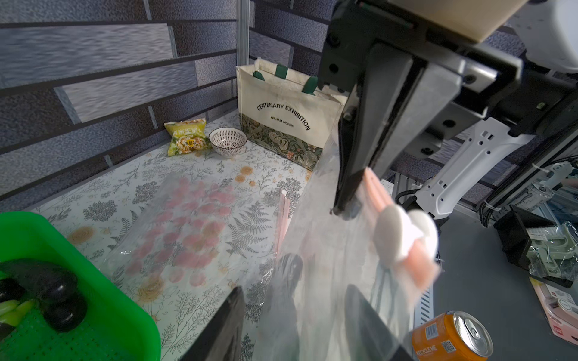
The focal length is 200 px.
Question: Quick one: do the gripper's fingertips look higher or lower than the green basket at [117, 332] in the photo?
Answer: Higher

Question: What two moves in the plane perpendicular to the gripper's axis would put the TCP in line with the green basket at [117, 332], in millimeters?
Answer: Left by 262mm; down by 242mm

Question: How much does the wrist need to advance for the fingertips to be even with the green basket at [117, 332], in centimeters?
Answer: 11.2cm

